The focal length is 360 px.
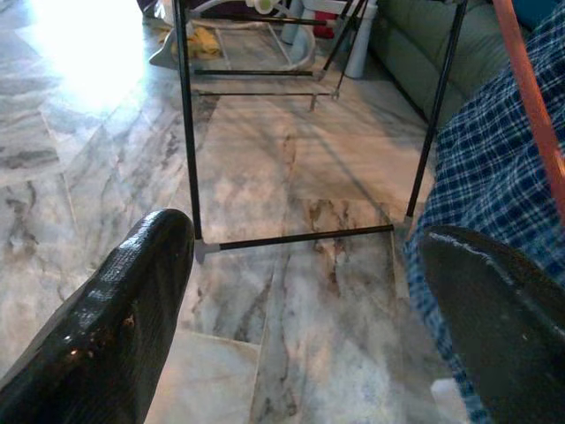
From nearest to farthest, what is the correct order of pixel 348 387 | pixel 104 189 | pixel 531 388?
pixel 531 388 < pixel 348 387 < pixel 104 189

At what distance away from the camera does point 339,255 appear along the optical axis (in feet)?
3.04

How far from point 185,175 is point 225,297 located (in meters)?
0.39

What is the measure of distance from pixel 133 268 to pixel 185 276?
0.090 feet

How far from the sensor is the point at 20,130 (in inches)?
39.72

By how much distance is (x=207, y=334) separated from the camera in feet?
2.45

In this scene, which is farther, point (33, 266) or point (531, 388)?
point (33, 266)

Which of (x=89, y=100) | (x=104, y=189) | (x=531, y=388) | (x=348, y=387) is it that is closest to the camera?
(x=531, y=388)

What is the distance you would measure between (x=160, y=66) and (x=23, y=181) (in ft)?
2.12

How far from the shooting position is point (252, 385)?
0.70 m

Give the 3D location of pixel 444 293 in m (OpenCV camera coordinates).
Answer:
(0.041, 0.021, 0.091)

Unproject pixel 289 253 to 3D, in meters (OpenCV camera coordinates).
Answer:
(0.008, 0.104, 0.905)

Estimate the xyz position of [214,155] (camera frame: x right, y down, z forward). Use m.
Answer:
(-0.216, -0.174, 1.075)

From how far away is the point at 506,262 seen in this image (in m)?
0.07

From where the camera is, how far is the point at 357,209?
1037 millimetres

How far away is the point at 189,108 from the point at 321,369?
0.59m

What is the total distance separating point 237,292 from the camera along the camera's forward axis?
32.13 inches

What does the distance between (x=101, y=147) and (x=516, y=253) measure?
44.28 inches

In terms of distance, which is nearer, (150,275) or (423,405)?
(150,275)

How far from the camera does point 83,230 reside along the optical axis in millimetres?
848

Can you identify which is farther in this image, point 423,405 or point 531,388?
point 423,405

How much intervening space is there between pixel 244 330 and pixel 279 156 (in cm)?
56.0

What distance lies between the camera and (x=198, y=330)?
29.49 inches
